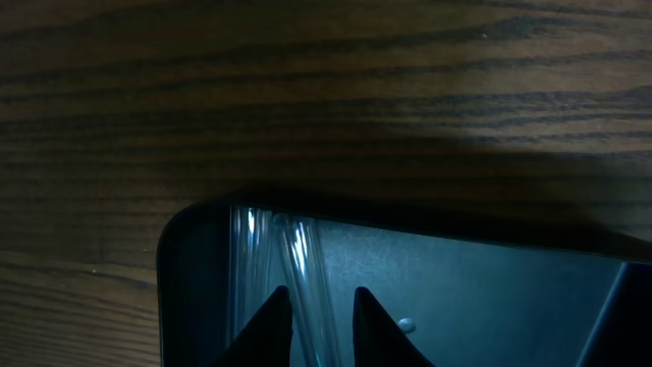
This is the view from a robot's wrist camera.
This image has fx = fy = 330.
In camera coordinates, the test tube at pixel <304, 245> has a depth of 14.2 centimetres.
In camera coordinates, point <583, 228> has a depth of 13.6 centimetres.
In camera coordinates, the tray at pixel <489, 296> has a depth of 14.6 centimetres.
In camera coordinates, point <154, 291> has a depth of 15.8 centimetres.
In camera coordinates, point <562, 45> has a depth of 11.9 centimetres.
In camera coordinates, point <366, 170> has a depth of 13.5 centimetres.
